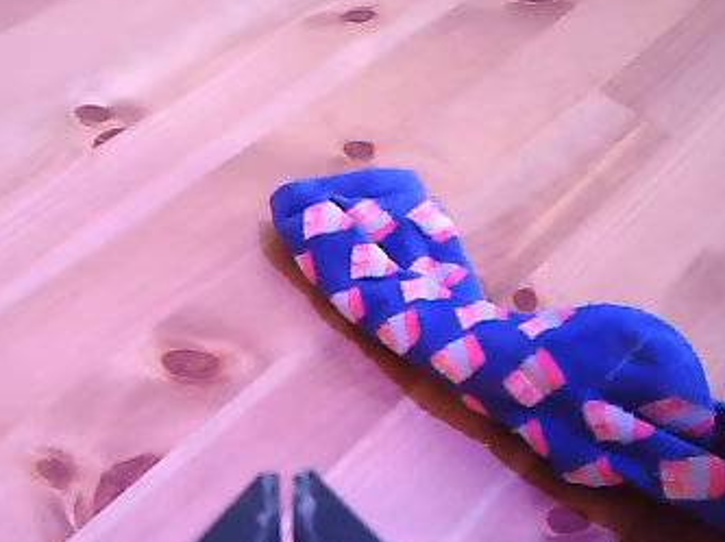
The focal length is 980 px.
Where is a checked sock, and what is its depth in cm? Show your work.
Location: (599, 386)
Edge pixels: (568, 477), (654, 316)
Apparent size = sqrt((654 - 568)^2 + (477 - 316)^2) = 183 px
Actual size: about 6.5 cm
Distance from the camera = focal length * actual size / apparent size = 980 * 6.5 / 183 = 34.8 cm
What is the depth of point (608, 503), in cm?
37.1
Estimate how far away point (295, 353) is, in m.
0.399
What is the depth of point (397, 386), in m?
0.394
